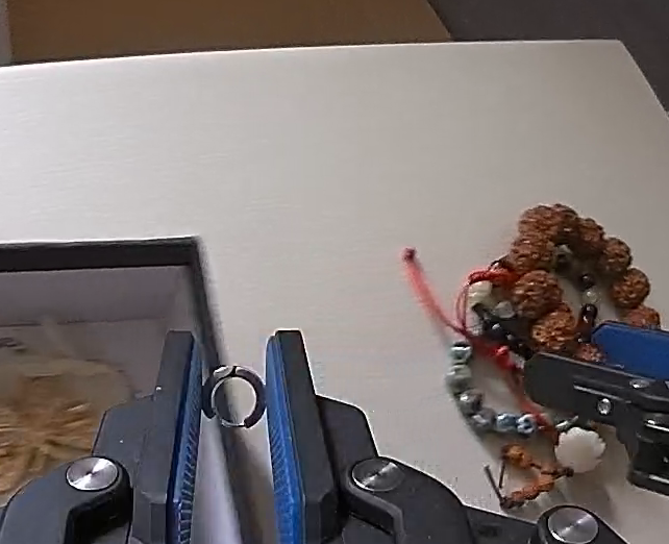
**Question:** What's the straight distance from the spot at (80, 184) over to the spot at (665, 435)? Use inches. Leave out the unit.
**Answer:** 7.9

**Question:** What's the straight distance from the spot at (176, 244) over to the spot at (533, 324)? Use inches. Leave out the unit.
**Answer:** 5.6

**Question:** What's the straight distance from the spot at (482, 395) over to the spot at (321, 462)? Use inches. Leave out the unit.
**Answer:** 6.2

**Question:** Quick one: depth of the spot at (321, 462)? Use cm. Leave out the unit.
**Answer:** 8.7

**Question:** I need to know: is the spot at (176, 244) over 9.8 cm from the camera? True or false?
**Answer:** True.

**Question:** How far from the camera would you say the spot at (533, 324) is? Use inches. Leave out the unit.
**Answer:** 9.3

